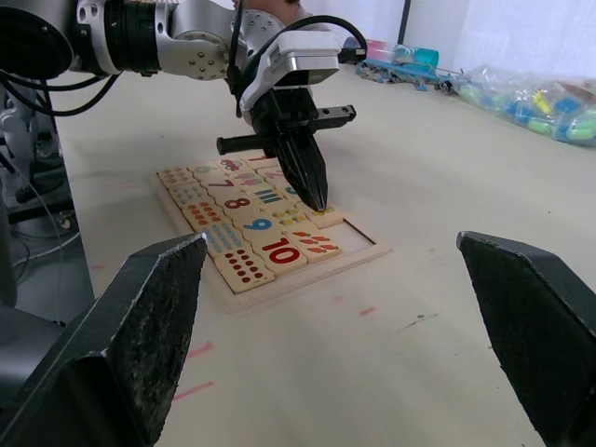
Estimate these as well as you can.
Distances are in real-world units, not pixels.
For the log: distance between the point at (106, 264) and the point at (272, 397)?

around 144 millimeters

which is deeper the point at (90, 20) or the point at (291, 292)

the point at (90, 20)

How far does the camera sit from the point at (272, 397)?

around 166 millimeters

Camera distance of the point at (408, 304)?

around 221 millimeters

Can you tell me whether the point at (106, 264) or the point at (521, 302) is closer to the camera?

the point at (521, 302)

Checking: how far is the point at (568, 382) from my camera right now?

around 63 millimeters

